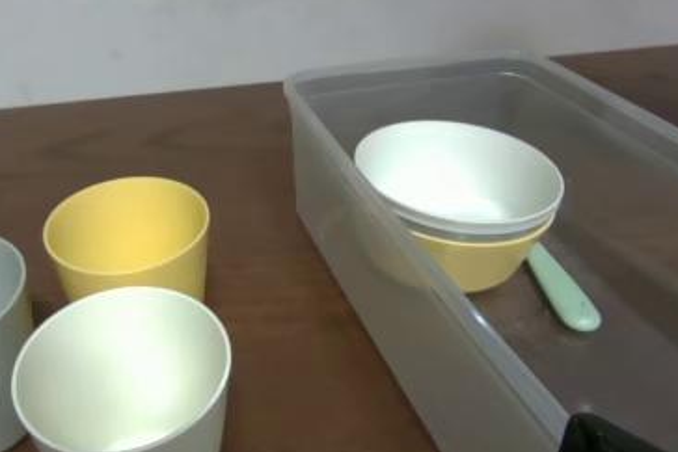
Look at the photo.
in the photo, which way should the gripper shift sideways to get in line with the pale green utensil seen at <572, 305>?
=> right
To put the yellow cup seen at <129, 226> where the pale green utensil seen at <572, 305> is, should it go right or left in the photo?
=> right
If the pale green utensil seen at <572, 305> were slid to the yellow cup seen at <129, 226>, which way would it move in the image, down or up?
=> up
